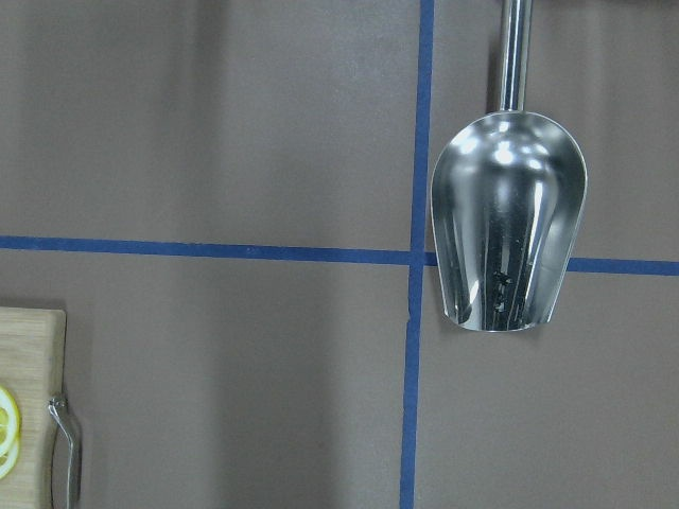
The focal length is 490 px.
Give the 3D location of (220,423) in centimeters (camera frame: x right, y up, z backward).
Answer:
(-8.8, -12.5, -35.9)

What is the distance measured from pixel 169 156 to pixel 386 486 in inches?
11.36

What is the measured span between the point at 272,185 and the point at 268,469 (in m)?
0.207

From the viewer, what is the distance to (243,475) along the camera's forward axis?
0.357m

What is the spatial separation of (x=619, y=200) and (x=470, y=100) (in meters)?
0.126

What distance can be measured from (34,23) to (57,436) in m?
0.315

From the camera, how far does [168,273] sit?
365mm

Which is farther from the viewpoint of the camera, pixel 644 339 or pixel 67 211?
pixel 67 211

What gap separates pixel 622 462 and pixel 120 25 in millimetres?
484

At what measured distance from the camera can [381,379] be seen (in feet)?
1.155

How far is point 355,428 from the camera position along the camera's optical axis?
35.2 cm

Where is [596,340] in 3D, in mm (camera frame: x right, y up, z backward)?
(179, -61, -342)

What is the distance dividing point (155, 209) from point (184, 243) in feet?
0.111

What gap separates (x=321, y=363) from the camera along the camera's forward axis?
355 mm

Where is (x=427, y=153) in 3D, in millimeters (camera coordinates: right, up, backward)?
(62, 72, -354)

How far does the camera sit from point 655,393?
1.110 feet

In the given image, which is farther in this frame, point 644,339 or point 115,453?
point 115,453

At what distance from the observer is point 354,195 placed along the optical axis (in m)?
0.357

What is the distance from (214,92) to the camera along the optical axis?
366 mm

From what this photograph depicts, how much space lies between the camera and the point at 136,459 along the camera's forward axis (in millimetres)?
363
